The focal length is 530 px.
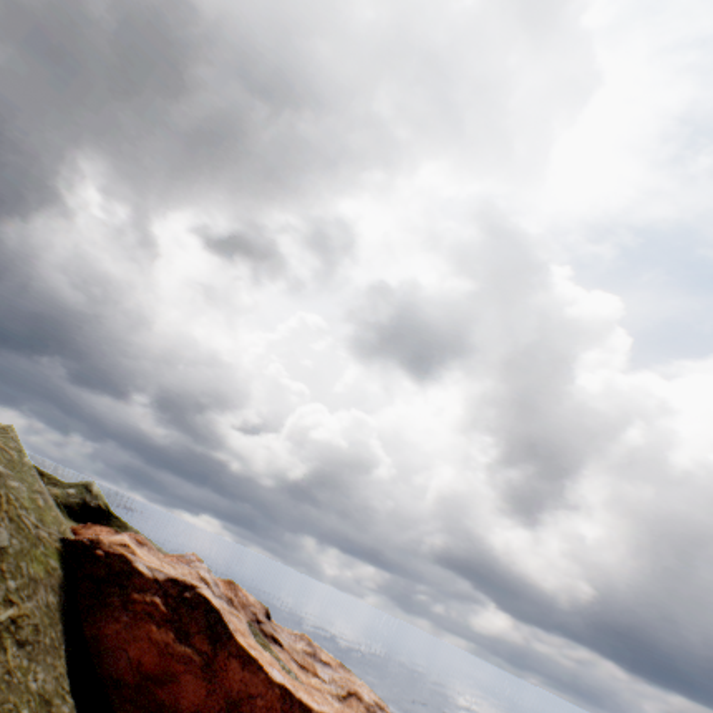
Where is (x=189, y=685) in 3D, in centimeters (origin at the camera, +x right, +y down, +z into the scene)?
(-990, 1899, 3053)

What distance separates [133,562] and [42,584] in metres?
5.74

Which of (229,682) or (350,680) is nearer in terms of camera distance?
(229,682)

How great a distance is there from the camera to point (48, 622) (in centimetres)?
2778

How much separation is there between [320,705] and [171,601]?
459 inches

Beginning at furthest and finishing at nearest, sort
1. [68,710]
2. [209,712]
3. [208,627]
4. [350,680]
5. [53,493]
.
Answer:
1. [350,680]
2. [53,493]
3. [208,627]
4. [209,712]
5. [68,710]

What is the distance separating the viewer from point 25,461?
34840mm

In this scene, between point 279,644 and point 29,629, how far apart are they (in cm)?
2855

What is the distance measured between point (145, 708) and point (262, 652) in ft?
29.8

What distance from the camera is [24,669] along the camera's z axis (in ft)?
80.9

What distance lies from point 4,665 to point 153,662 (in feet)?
29.0

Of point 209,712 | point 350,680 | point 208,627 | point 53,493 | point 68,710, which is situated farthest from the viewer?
point 350,680

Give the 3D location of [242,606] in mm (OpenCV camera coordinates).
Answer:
(-10914, 22960, 48919)

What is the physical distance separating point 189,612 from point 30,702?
10.1 meters

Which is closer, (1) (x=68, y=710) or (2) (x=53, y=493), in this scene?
(1) (x=68, y=710)

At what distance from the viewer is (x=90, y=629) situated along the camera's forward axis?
30.4 metres

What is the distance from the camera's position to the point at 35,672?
2513cm

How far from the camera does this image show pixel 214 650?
105 feet

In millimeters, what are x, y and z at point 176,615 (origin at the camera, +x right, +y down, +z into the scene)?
(-11461, 16102, 32602)

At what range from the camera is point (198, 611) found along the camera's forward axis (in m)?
32.8

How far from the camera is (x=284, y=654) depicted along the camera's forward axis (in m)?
48.8

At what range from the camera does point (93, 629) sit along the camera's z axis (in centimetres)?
3047

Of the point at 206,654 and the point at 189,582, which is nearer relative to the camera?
the point at 206,654
